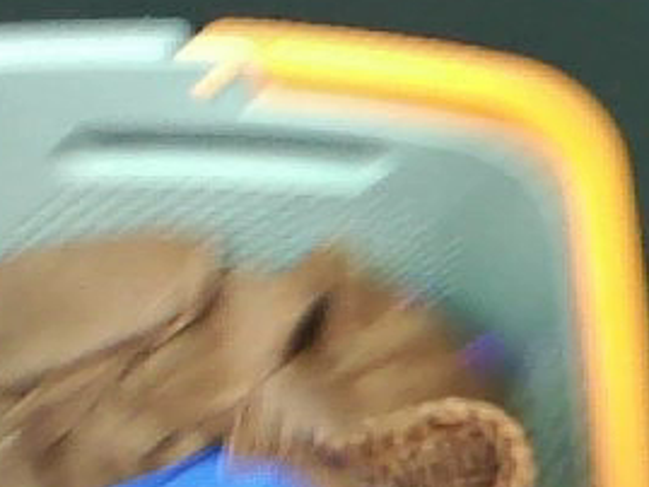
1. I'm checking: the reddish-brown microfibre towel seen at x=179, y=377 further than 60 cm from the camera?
nope
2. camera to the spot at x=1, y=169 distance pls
It's roughly 44.2 cm from the lens.
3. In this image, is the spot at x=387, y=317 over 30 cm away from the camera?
yep
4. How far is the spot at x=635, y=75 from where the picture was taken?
Depth: 61.8 cm.
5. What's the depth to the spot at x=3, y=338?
Around 47.2 cm.
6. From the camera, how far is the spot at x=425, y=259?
Maybe 47.9 cm.
